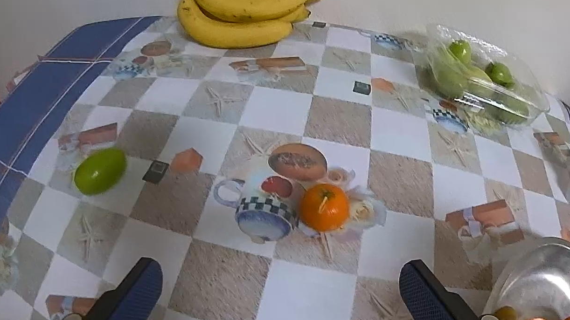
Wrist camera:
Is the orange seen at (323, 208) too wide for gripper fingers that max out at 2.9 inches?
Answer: No.
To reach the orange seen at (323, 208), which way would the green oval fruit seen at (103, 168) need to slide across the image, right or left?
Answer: Right.
